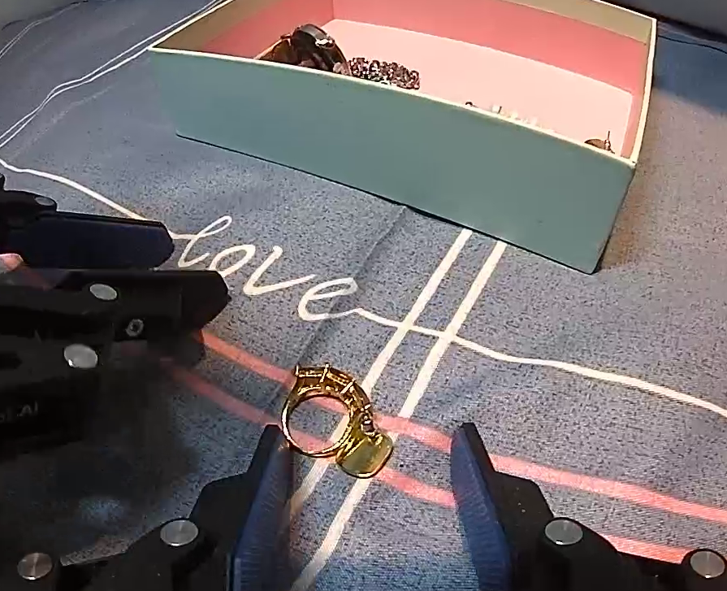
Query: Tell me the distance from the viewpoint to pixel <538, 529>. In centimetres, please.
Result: 7.7cm
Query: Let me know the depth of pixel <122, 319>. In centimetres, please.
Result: 11.0cm
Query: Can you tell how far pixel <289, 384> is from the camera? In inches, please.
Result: 5.4in
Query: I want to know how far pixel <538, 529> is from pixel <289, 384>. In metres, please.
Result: 0.081m
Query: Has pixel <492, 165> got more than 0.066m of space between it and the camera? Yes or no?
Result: Yes
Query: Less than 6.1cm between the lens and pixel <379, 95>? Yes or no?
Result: No
